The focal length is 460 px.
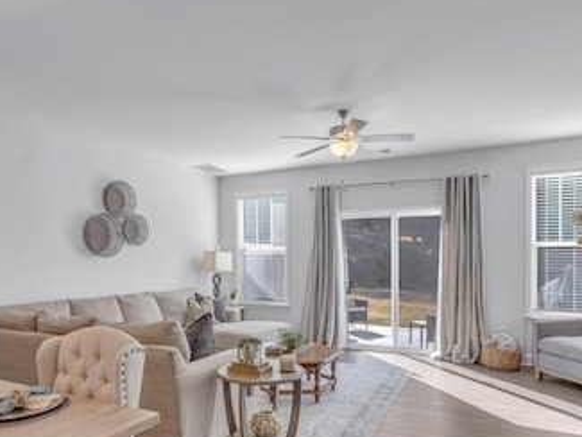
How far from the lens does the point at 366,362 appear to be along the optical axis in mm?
5566

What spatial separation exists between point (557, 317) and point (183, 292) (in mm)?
4622

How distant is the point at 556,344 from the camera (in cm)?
463

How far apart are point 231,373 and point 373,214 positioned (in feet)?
13.6

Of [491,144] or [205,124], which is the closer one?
[205,124]

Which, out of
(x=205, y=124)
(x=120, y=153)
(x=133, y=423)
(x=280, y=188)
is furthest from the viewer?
(x=280, y=188)

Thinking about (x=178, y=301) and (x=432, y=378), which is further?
(x=178, y=301)

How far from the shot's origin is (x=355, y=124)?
4.05 metres

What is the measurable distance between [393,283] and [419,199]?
1.21 m

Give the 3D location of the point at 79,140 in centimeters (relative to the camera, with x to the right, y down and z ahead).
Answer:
(-237, -84, 513)

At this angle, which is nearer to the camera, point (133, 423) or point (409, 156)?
point (133, 423)

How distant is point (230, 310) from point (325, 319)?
54.3 inches

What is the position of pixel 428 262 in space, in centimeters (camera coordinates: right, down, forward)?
(186, 63, 626)

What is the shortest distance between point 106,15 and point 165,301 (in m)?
3.86

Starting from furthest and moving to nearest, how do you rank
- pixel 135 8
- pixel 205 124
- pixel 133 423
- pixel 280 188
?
pixel 280 188
pixel 205 124
pixel 135 8
pixel 133 423

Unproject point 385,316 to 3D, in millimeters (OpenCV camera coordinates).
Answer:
(1337, 1416, 6434)

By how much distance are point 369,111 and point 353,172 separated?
2.28 meters

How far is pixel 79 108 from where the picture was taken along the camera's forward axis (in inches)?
166

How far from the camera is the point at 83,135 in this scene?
5.06 metres

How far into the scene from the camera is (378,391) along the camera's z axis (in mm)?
4321

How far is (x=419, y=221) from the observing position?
20.9 ft

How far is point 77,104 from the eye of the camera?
4126 mm

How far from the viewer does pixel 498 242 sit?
5.82 metres
